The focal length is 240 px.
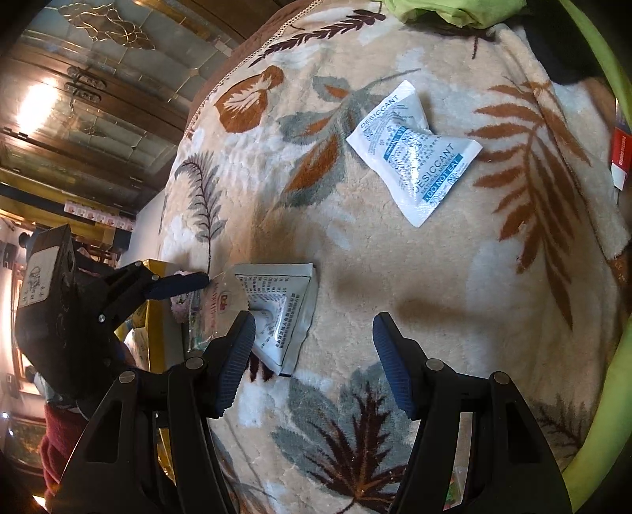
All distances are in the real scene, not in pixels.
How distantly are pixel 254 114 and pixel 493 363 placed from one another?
0.310 metres

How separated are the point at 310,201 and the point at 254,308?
9.0 centimetres

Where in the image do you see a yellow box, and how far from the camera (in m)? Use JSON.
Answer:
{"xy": [152, 316], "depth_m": 0.218}

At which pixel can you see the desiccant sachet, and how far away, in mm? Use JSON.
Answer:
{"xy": [415, 154], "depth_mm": 120}

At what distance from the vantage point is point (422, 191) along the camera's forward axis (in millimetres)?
126

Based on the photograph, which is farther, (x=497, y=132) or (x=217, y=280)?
(x=217, y=280)

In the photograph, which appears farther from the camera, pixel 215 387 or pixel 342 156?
pixel 342 156

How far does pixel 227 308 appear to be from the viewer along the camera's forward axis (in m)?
0.174

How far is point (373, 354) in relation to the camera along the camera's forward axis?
5.40 inches

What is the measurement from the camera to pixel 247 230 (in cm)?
21.0

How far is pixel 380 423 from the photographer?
12.4 centimetres

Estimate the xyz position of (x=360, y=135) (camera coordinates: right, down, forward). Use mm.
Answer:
(34, -89, 157)

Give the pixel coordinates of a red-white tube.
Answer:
(620, 154)

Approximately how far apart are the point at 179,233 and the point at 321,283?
23.5cm

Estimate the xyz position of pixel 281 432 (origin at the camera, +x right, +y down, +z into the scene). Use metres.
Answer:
(-0.025, 0.139, 0.157)

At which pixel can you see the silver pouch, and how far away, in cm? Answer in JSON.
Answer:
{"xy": [280, 312], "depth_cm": 15.6}

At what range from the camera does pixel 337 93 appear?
0.187 metres

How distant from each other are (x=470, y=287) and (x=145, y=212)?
8.180 ft

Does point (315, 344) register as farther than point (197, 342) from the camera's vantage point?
No

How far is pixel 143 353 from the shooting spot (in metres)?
0.206

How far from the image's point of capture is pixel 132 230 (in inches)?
81.98
